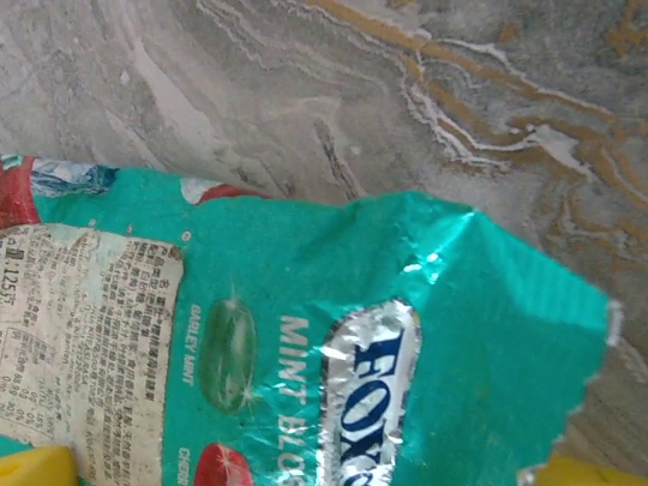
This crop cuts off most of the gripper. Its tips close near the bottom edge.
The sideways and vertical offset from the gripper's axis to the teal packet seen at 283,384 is 0 cm right and 3 cm up.
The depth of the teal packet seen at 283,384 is 7 cm.
